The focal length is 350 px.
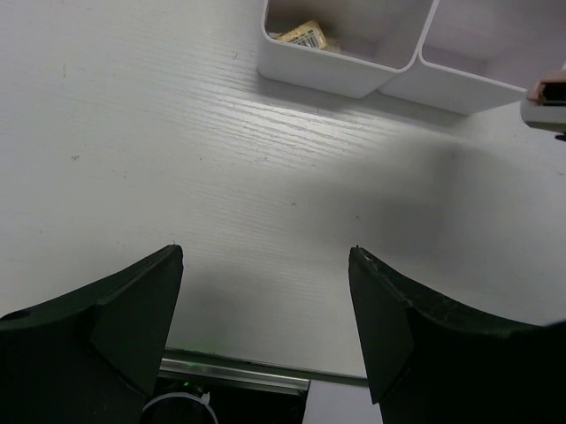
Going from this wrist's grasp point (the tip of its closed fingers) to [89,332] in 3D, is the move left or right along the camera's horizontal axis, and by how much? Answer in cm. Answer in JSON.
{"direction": "left", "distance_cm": 3.7}

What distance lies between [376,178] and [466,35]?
12.2cm

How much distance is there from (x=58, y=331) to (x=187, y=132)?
0.22m

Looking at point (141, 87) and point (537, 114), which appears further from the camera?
point (141, 87)

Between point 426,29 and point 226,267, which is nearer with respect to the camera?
point 426,29

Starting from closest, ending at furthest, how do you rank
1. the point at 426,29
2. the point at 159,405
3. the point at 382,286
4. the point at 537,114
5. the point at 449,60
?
the point at 382,286, the point at 537,114, the point at 426,29, the point at 159,405, the point at 449,60

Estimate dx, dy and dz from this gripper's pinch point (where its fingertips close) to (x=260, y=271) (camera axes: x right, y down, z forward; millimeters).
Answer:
(-7, 29, 132)

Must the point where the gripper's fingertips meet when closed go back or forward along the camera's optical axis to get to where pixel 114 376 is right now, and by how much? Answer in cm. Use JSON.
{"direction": "back", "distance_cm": 6.0}

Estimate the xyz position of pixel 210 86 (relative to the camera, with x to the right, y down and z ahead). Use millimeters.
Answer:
(-50, -99, 266)

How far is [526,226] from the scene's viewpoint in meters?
0.30

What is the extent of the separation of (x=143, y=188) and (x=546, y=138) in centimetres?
34.1

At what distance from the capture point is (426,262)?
0.971 feet

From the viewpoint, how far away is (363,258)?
0.411ft

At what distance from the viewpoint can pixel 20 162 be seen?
256 millimetres

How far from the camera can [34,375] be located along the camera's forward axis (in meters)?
0.06

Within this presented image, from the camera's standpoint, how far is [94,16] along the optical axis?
253 mm

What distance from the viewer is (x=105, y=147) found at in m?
0.26

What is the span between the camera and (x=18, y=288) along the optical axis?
0.26 meters

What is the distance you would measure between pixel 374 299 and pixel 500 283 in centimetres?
26.0

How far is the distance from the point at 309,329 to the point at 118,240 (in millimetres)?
169

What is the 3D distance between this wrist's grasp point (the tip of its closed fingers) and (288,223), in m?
0.13

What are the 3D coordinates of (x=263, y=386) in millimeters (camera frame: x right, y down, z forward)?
(-11, 142, 285)

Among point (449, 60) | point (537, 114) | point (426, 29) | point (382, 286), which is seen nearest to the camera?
point (382, 286)

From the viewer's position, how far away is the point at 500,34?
0.797 ft

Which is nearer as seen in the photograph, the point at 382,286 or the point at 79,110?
the point at 382,286

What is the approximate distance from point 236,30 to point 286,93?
2.39 inches

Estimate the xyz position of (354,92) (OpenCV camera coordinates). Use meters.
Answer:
(0.059, -0.093, 0.262)
